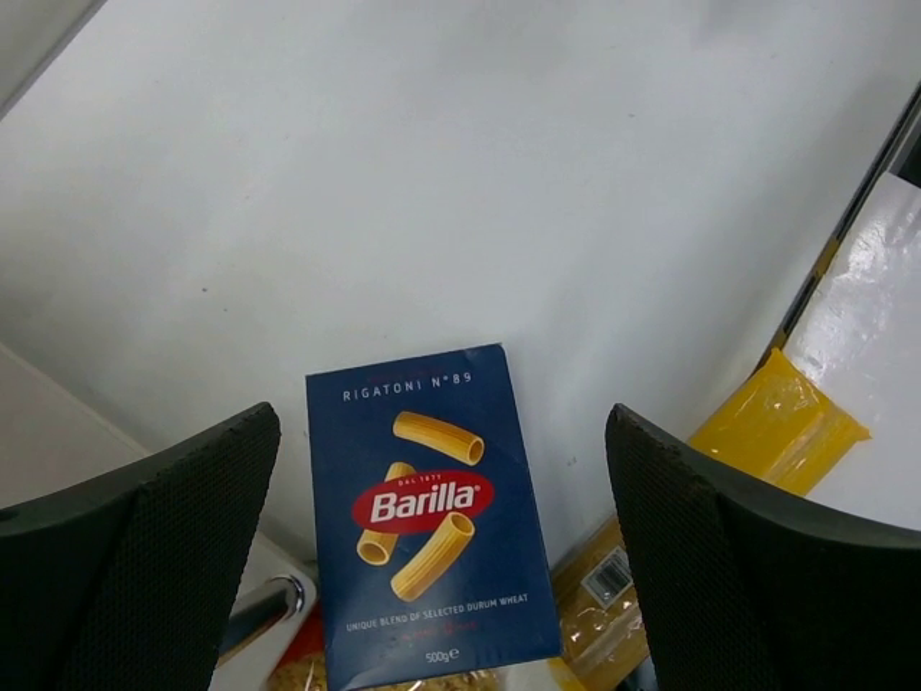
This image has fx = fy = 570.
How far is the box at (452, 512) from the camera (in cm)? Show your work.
Actual size: about 13.6 cm
Endpoints: (316, 535), (533, 499)
Size in the image = sqrt((533 - 316)^2 + (535 - 499)^2) = 220 px
Depth = focal length * actual size / size in the image = 570 * 13.6 / 220 = 35.2 cm
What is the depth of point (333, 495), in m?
0.35
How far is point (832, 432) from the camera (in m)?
0.40
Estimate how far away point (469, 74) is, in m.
0.51
